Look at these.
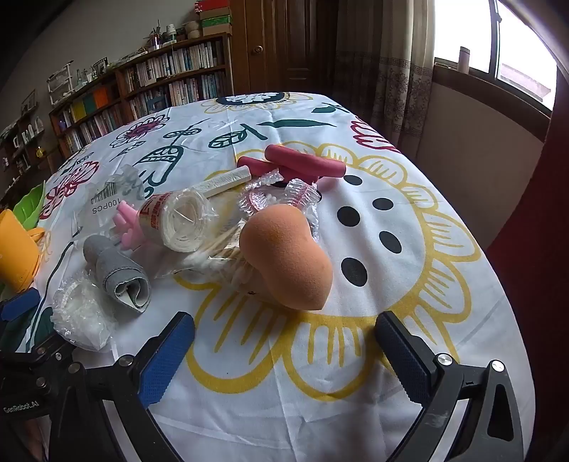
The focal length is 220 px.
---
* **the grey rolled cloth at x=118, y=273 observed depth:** 3.8 in.
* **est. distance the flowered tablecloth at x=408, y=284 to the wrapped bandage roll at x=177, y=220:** 5.6 in.
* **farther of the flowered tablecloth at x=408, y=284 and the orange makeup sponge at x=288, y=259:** The flowered tablecloth.
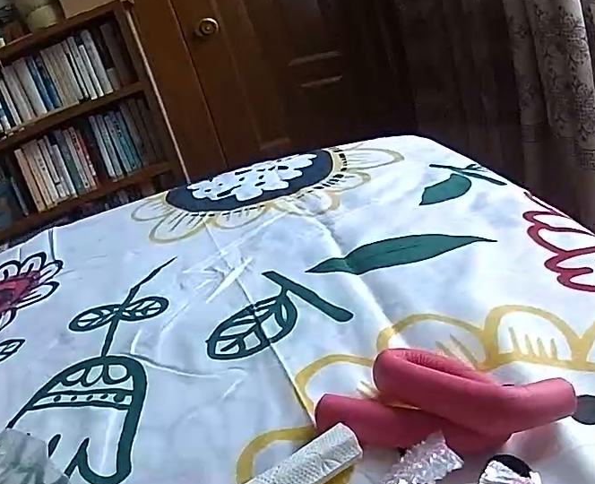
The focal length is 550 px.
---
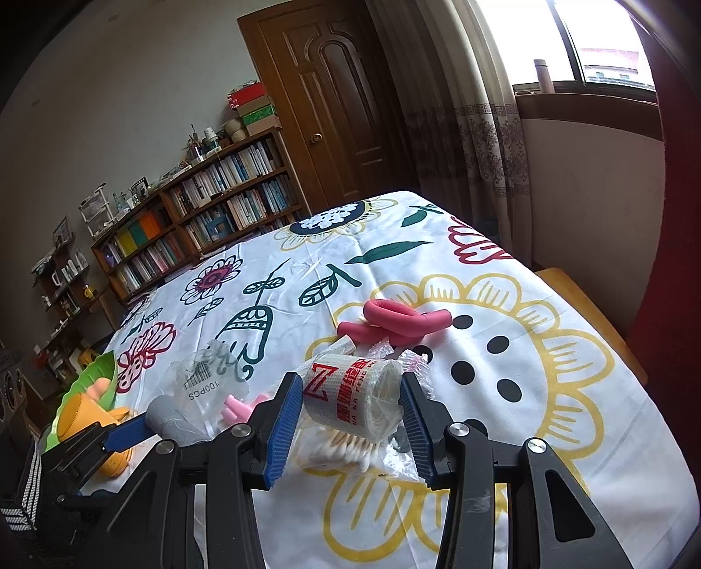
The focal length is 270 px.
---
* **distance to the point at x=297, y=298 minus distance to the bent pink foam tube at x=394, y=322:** 4.5 in.
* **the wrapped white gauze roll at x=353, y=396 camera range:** 4.3 in.
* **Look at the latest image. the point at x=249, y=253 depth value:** 19.5 in.
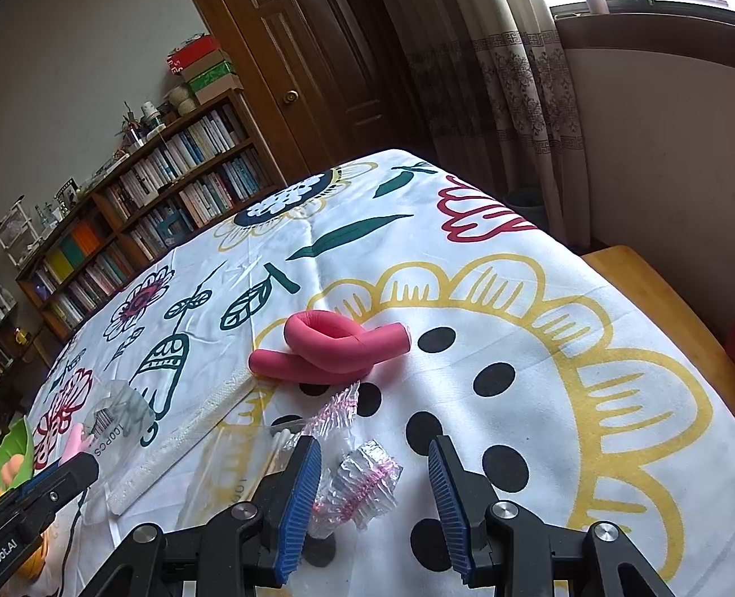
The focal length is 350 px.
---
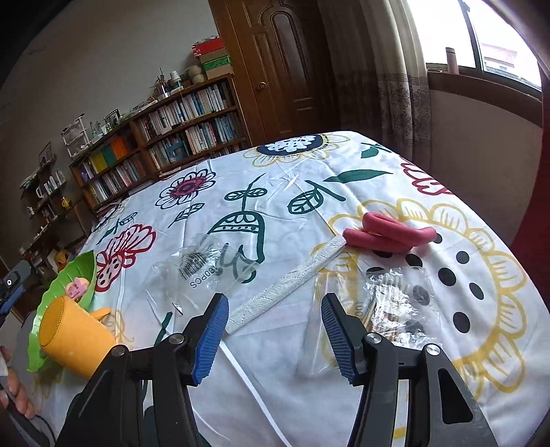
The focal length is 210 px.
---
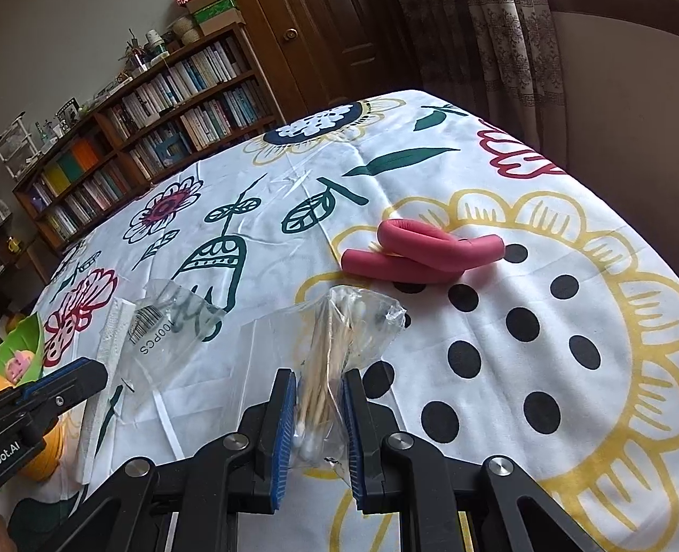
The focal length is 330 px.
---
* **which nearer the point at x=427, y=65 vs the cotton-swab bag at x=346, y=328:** The cotton-swab bag at x=346, y=328.
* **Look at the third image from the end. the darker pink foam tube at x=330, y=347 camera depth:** 6.1 in.
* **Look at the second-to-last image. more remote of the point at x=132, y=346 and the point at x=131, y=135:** The point at x=131, y=135.
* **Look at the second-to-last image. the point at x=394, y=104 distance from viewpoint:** 36.3 in.
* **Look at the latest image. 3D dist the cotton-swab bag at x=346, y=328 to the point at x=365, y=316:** 0.4 in.
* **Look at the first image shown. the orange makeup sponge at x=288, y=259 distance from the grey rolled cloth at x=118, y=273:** 3.7 in.
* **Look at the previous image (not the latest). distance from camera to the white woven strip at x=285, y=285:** 7.3 in.
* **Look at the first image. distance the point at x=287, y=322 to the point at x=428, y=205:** 6.4 in.
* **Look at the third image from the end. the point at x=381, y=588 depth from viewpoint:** 3.5 in.
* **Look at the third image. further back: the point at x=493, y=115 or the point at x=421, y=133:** The point at x=421, y=133.
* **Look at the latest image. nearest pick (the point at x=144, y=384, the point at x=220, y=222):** The point at x=144, y=384.
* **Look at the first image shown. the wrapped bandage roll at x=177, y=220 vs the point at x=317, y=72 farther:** The point at x=317, y=72.
